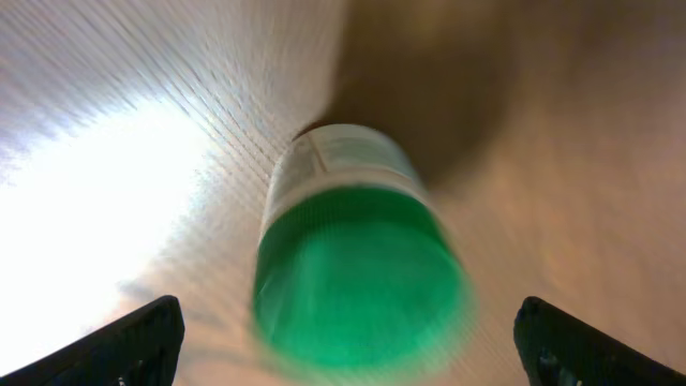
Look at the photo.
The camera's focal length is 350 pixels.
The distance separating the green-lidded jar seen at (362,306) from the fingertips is 0.007 m.
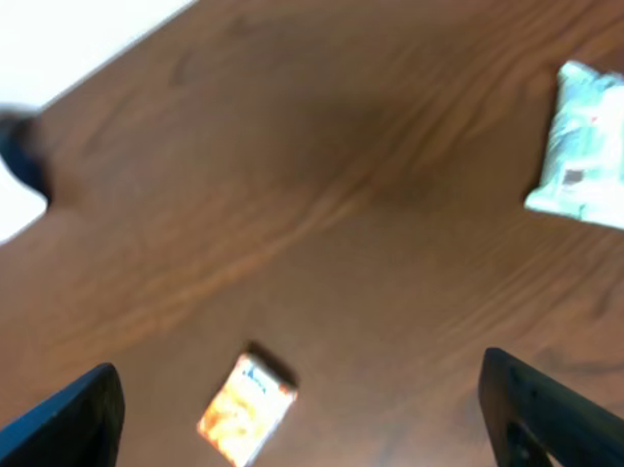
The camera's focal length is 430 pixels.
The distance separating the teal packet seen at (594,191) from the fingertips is 0.341 m.
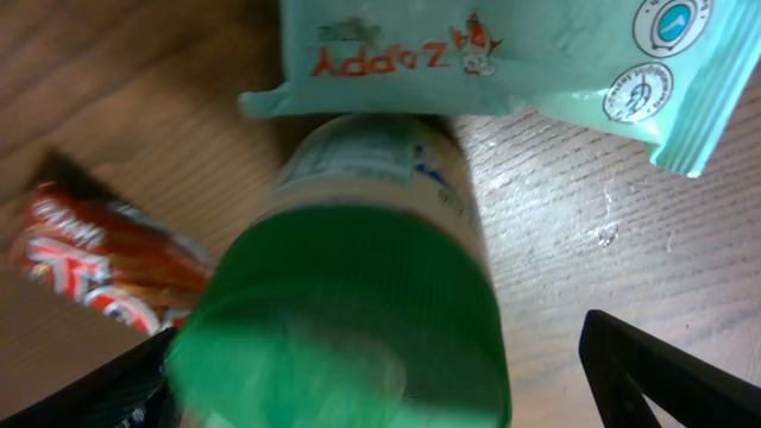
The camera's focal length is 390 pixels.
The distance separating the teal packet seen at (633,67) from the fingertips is 0.088 m.
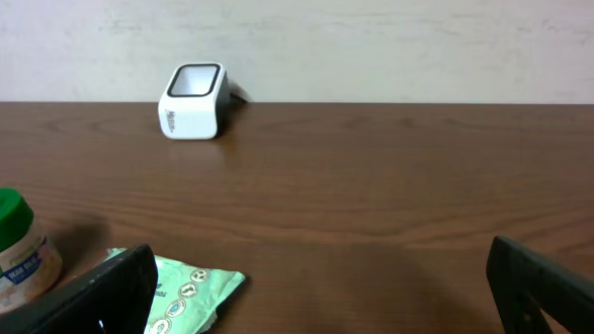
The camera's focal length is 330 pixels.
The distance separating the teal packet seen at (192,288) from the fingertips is 0.197 m.
